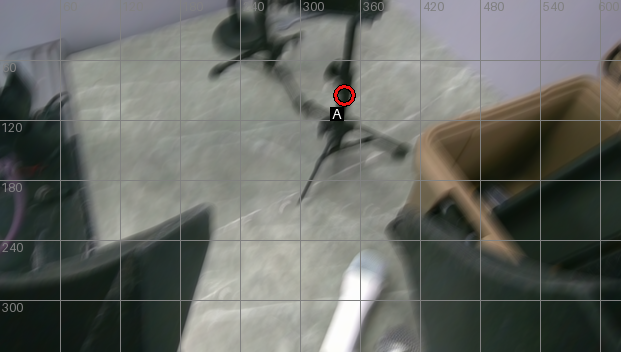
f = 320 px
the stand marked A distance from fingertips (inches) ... 11.2
